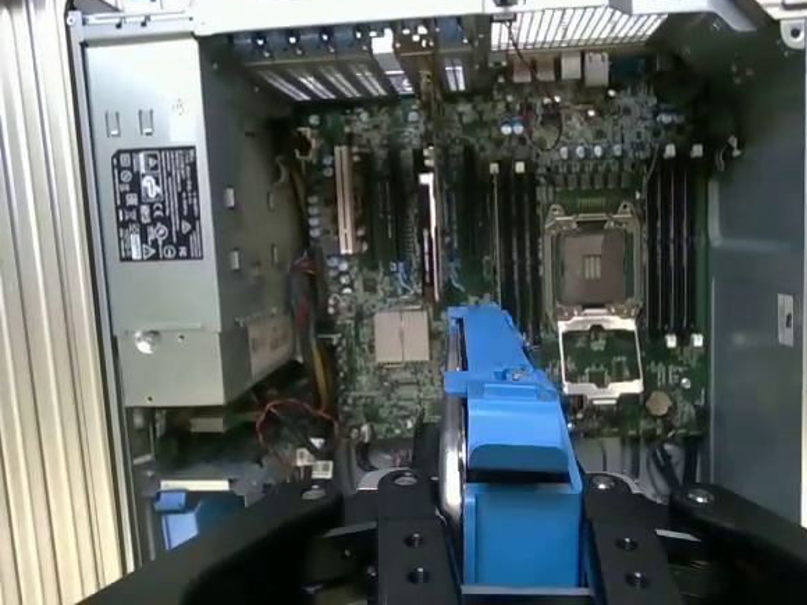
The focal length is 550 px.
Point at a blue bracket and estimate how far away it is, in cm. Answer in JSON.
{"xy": [521, 520], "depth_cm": 10.2}
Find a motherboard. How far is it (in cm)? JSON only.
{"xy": [548, 200], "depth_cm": 44.3}
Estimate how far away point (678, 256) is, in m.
0.443
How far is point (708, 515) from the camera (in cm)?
10.4
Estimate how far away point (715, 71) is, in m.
0.384
